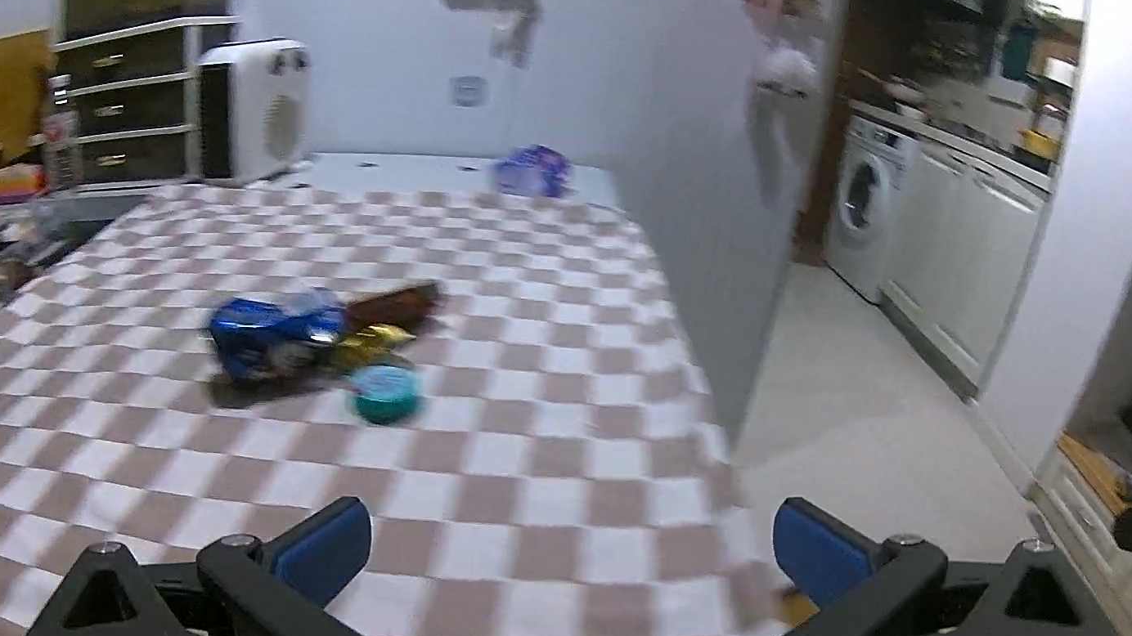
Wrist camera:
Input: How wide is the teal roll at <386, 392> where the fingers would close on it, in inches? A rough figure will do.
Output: 2 in
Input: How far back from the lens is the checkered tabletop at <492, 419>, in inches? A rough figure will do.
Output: 16 in
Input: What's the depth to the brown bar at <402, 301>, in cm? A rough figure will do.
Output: 47 cm
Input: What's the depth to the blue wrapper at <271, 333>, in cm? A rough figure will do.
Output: 39 cm
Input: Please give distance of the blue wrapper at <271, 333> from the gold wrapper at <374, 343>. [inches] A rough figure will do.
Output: 3 in
